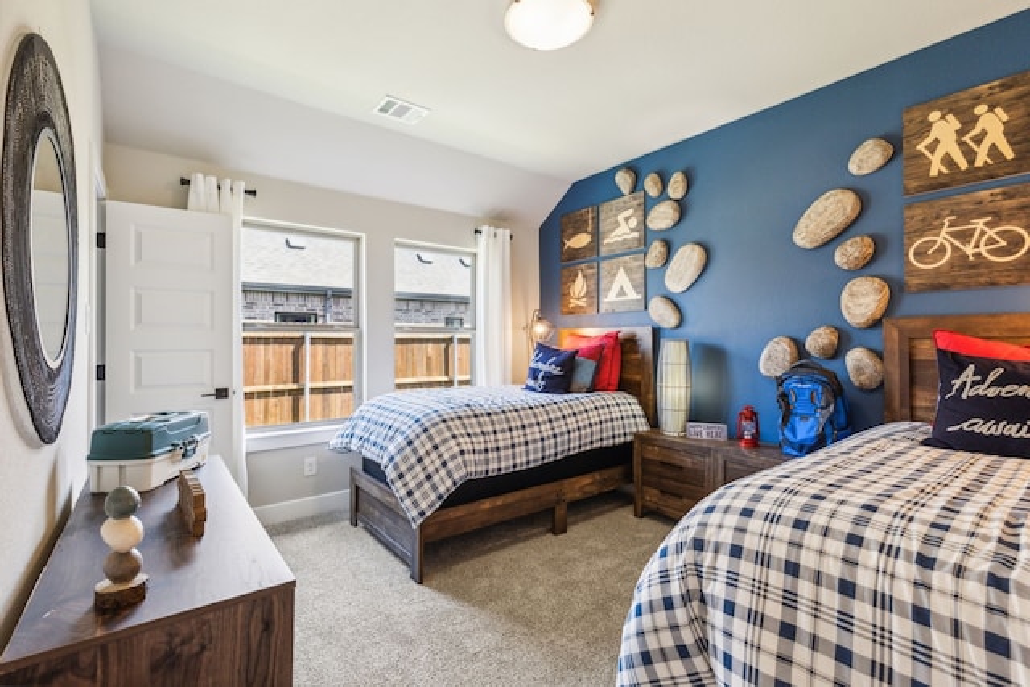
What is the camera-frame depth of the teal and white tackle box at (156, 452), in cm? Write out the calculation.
Edge pixels: (87, 456), (209, 447)
Real size across the view ≈ 37.1 cm
Size in pixels = √((209 − 87)² + (456 − 447)²) = 122 px
Focal length ≈ 470 px
Distance from the camera = focal length × real size / size in pixels = 470 × 37.1 / 122 = 142.9 cm
